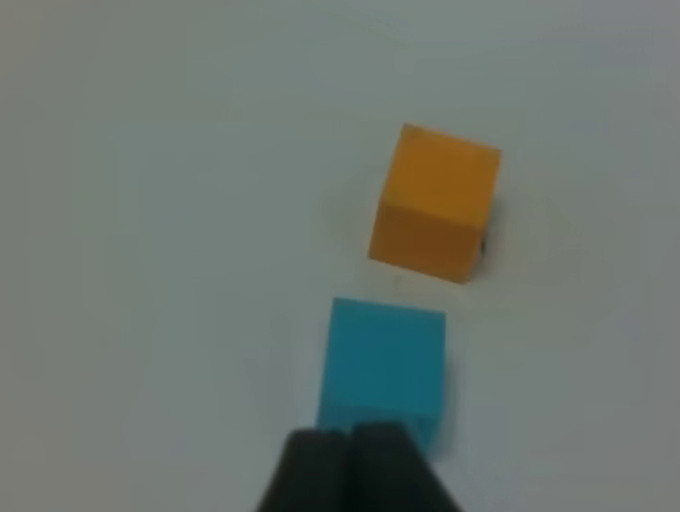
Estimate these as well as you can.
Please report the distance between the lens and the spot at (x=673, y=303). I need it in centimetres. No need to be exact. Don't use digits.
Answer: forty-three centimetres
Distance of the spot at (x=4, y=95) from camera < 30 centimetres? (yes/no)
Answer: no
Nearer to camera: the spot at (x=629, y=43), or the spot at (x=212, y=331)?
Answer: the spot at (x=212, y=331)
